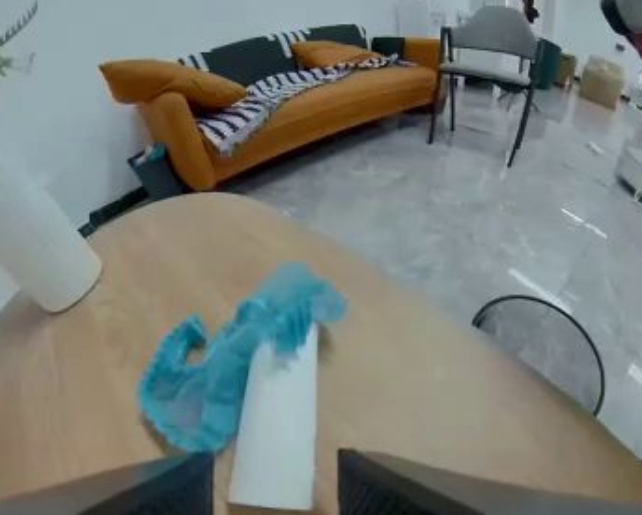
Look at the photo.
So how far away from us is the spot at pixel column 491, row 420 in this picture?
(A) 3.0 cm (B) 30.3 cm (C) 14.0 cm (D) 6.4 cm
C
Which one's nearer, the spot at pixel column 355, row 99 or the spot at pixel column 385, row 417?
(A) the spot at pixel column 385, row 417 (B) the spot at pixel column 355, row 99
A
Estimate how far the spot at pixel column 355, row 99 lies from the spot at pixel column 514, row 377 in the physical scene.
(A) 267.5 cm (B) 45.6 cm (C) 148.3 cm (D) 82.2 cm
C
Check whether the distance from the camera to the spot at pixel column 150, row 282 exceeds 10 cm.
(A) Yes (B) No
A
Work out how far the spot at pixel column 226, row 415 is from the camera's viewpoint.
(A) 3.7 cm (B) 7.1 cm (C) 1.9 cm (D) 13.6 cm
D
